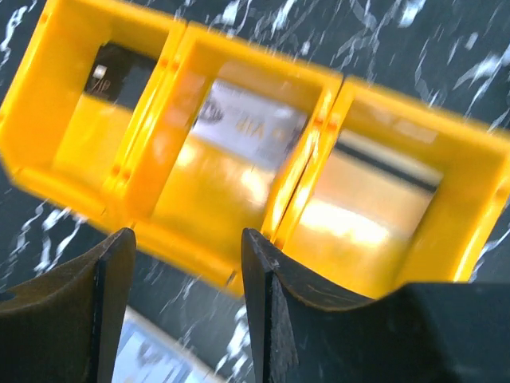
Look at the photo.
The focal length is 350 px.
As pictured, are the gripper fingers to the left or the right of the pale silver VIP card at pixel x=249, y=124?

left

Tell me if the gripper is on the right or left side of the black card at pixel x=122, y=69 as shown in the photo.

right

